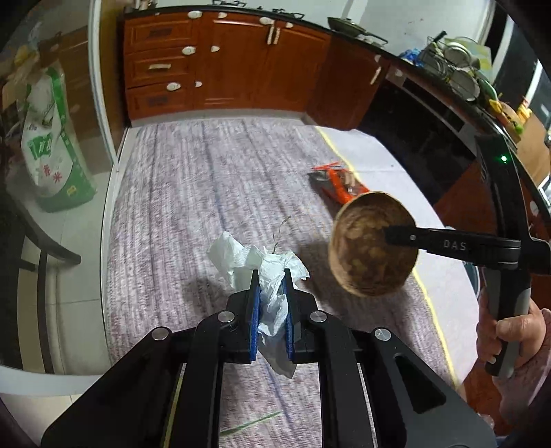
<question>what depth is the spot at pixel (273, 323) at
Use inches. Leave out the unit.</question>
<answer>3.7</answer>
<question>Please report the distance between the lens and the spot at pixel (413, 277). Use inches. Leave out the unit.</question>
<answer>10.0</answer>
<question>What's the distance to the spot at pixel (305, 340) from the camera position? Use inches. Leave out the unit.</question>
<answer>2.6</answer>
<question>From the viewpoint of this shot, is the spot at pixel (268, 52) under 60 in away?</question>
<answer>Yes</answer>
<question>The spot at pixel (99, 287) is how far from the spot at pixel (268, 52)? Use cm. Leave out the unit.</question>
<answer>142.1</answer>
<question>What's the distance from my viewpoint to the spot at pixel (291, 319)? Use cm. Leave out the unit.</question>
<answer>7.4</answer>
